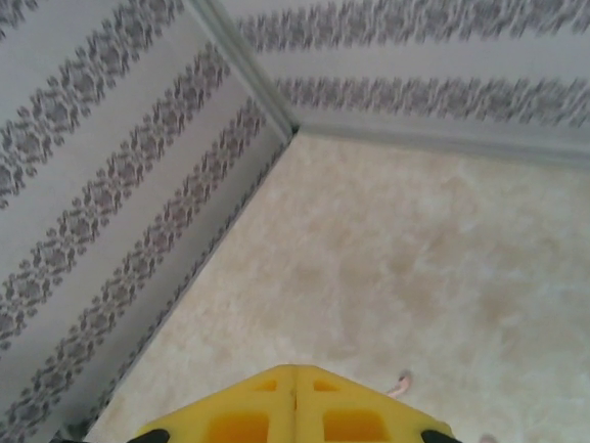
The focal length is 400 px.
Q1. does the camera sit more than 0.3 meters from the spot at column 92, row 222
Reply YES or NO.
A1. YES.

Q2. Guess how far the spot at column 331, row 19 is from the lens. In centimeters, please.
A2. ~59.5 centimeters.

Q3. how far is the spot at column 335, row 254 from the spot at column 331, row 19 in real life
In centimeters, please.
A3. ~34.7 centimeters.

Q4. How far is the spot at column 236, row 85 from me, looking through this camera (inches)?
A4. ~31.4 inches.

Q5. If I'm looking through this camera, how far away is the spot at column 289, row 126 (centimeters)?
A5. ~89.3 centimeters.

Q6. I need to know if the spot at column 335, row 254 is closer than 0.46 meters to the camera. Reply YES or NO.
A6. NO.

